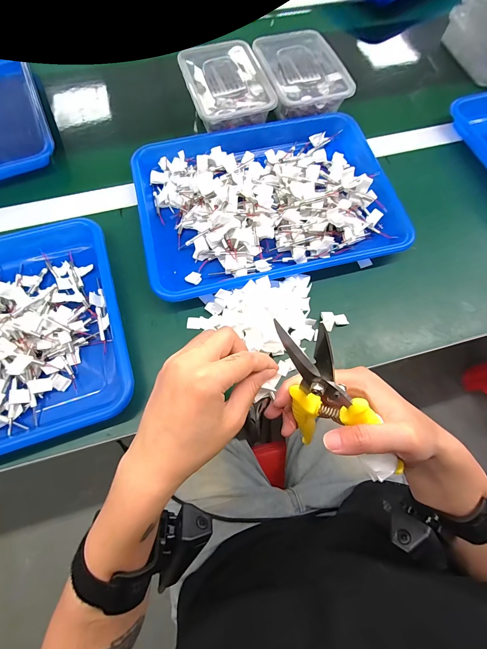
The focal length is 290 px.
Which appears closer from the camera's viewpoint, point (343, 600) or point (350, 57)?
point (343, 600)

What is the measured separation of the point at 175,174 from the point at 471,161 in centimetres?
45.1

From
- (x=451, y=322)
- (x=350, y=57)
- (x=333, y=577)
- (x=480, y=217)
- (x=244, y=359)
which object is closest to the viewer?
(x=244, y=359)

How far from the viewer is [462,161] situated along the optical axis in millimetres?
440

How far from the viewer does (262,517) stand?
0.40m

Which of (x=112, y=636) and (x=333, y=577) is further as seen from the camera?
(x=333, y=577)

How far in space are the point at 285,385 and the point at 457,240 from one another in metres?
0.33

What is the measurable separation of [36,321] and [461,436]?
4.277ft

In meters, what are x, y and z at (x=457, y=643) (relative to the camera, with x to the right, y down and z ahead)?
(0.132, 0.196, 0.177)

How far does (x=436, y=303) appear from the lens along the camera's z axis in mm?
360

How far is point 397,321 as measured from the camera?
35.2cm

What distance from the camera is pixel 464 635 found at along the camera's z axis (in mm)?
182

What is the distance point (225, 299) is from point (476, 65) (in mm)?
617

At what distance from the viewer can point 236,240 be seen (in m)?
0.35

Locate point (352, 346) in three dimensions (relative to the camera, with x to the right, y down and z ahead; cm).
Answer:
(12.8, 2.6, 33.6)

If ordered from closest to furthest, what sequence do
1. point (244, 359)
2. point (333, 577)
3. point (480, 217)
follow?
point (244, 359) → point (333, 577) → point (480, 217)

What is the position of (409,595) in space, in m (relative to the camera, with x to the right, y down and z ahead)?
(0.125, 0.205, 0.217)

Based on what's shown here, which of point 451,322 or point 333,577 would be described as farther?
point 451,322

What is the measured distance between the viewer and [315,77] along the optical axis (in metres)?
0.43

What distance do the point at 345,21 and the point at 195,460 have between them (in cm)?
96.1

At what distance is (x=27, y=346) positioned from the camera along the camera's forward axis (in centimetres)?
30.4

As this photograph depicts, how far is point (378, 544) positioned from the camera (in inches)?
11.18

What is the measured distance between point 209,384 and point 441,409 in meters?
1.18
